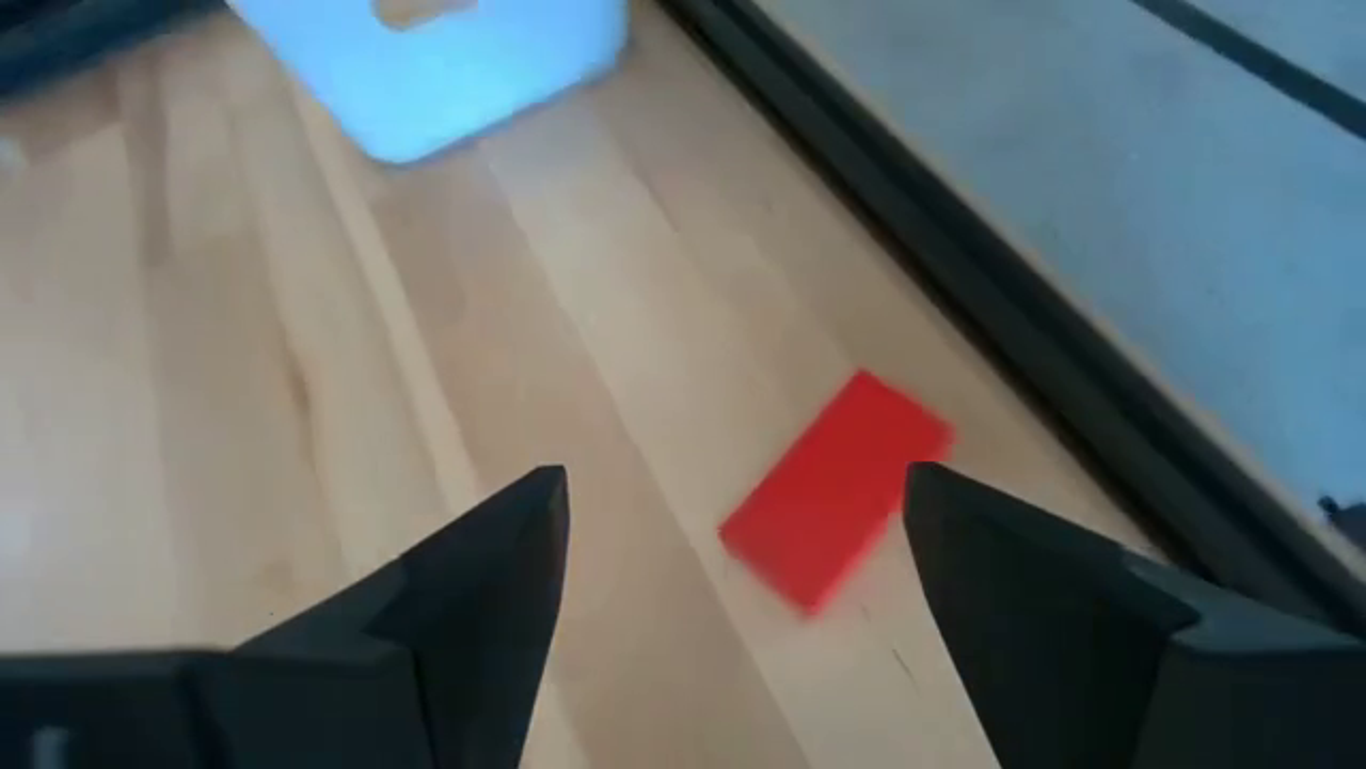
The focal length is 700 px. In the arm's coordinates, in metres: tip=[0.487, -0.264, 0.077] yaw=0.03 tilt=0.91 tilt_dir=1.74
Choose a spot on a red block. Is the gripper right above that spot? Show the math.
Red block: pixel (839, 520)
Where the gripper would land: (775, 616)
Gap right in the picture ≈ 0.019 m
Gap up in the picture ≈ 0.020 m
Picture right, in the arm's axes = (cos(yaw), sin(yaw)) = (cos(0.03), sin(0.03)) = (1.000, 0.030)
Picture up, in the arm's axes = (-sin(yaw), cos(yaw)) = (-0.030, 1.000)
Move = gap right * picture right + gap up * picture up = 0.019 * (1.000, 0.030) + 0.020 * (-0.030, 1.000) = (0.018, 0.021) m
Goal = tip + move = (0.487, -0.264) + (0.018, 0.021) = (0.505, -0.243) m
Distance to move = sqrt(0.018^2 + 0.021^2) = 0.028 m
Lined up (within 0.02 m)? 0.028 >= 0.02, so no
